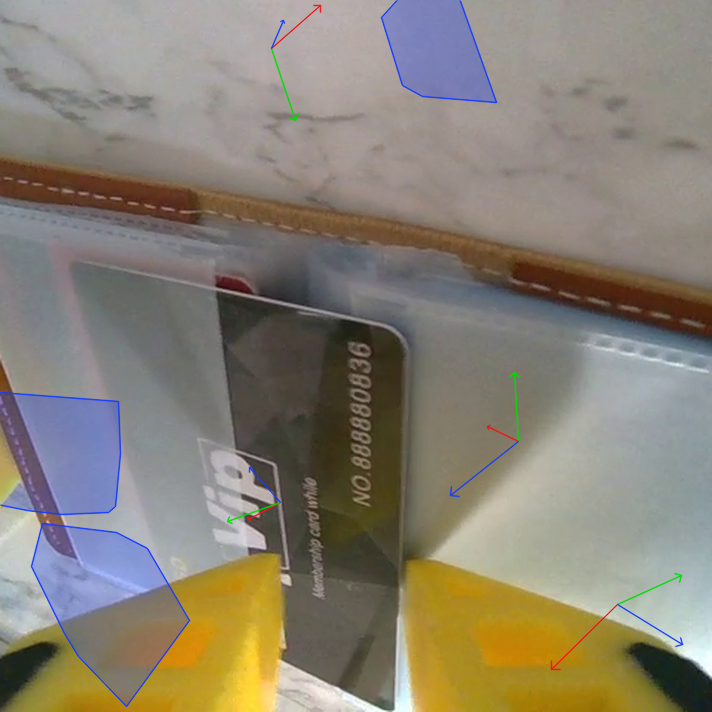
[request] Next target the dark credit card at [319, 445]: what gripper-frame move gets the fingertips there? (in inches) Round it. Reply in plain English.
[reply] Travel 0 in left, 1 in up and 0 in forward.
